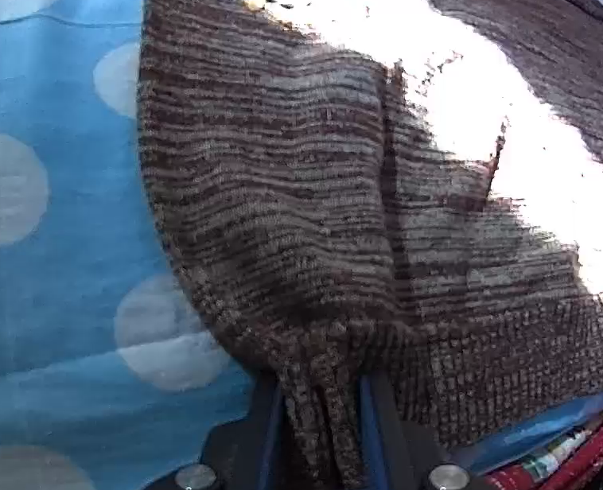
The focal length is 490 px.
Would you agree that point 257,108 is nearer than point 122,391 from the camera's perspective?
No

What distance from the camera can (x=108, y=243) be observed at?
106mm

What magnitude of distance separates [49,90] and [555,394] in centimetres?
18.9

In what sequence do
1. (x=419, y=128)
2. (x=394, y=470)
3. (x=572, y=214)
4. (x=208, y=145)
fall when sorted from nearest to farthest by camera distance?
(x=394, y=470)
(x=208, y=145)
(x=419, y=128)
(x=572, y=214)

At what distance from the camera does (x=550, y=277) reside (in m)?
0.170

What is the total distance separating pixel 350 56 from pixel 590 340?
14.4cm

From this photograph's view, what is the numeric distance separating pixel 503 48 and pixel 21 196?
0.712ft

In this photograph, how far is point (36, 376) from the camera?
87 millimetres

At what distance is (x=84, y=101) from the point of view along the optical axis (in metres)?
0.117

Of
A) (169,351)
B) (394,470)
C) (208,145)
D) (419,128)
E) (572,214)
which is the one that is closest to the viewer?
(394,470)

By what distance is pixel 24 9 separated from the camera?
0.120 m

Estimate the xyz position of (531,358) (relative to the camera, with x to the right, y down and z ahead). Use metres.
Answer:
(0.079, 0.039, 0.152)

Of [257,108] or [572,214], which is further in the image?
[572,214]

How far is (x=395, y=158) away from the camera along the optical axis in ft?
0.497

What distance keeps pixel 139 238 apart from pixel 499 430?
118 millimetres

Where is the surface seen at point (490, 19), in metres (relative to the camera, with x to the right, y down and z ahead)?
(0.098, -0.119, 0.223)

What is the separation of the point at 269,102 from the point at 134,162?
0.044 m

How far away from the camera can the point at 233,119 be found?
13.1 cm

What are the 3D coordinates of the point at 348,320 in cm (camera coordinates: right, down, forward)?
(1.1, 1.7, 11.1)

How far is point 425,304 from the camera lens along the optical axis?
138mm

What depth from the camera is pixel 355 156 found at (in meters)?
0.140

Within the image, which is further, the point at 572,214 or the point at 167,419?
the point at 572,214

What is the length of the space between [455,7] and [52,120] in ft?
0.631
